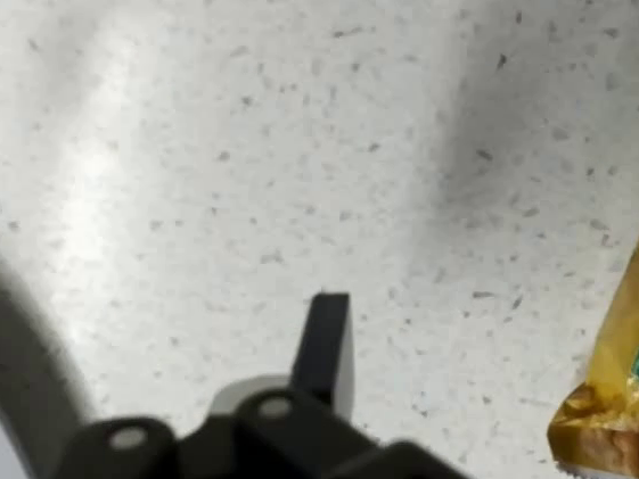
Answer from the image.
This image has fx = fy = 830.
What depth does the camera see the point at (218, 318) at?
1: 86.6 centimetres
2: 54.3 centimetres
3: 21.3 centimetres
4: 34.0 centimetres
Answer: 3
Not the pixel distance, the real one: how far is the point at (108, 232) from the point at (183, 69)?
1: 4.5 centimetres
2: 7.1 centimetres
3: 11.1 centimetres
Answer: 1
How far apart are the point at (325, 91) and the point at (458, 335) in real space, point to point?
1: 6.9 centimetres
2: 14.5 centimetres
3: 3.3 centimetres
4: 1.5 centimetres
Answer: 1
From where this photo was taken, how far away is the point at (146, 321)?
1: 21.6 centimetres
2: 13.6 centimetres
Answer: 1
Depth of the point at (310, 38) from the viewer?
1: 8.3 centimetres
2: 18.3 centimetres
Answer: 2
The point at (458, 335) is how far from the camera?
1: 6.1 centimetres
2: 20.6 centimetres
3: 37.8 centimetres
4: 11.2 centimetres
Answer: 2
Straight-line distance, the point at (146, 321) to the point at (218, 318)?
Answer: 1.8 centimetres
